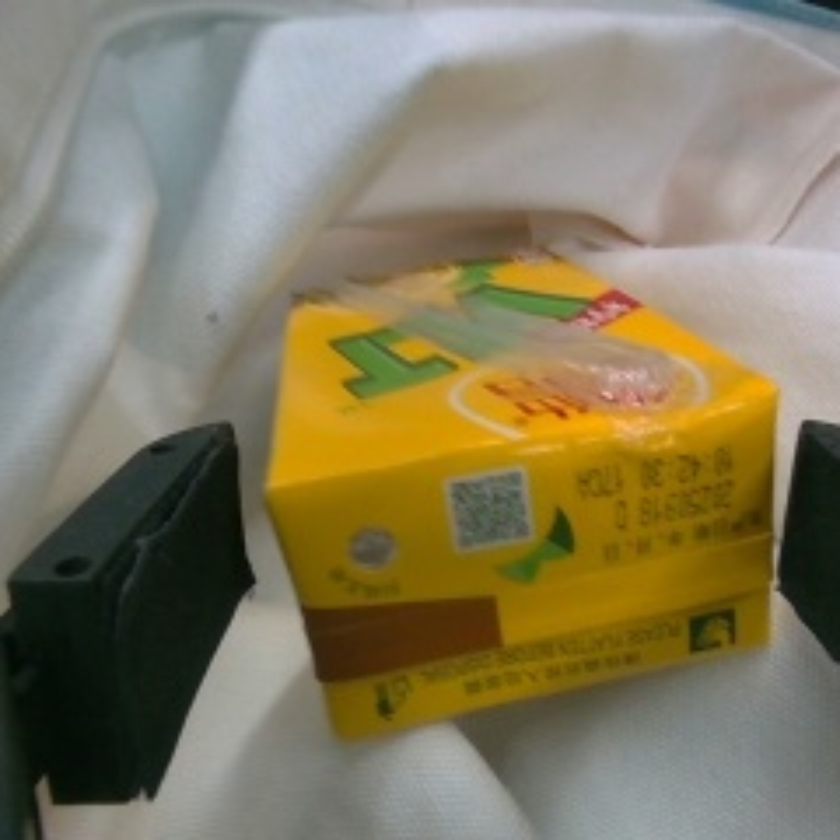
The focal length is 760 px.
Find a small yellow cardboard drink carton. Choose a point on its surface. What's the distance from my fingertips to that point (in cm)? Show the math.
Where the fingertips would meet: at (502, 470), depth ≈ 11.4 cm
Small yellow cardboard drink carton: at (519, 526), depth ≈ 8.2 cm
Ahead = object depth - fingertip depth = 8.2 - 11.4 = -3.2 cm
Right of the fingertips ≈ -0.1 cm
Down from the fingertips ≈ 0.4 cm
Distance = sqrt(ahead^2 + right^2 + down^2) = sqrt((-3.2)^2 + (-0.1)^2 + 0.4^2) = 3.2 cm
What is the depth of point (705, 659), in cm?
9.4
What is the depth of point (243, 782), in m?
0.126
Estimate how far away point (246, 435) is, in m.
0.176
